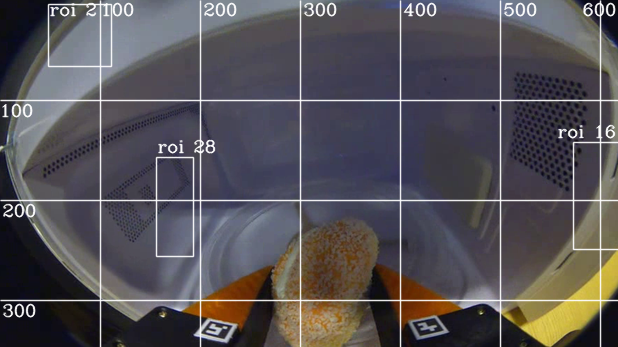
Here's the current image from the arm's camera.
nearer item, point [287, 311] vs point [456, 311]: point [456, 311]
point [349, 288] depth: 10 cm
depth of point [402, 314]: 7 cm
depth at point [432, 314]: 7 cm
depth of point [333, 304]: 9 cm
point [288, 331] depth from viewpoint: 9 cm
